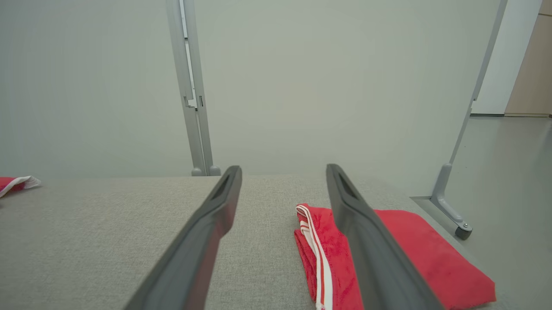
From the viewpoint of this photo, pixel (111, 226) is 317 mm away.
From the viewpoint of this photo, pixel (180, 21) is 622 mm away.
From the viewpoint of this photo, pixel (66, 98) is 685 mm away.
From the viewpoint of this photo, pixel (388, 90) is 733 mm away.
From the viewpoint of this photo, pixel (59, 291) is 224 mm away.
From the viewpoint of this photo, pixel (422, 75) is 717 mm away.
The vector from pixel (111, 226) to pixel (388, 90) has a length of 836 mm.
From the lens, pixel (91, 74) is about 660 mm away.
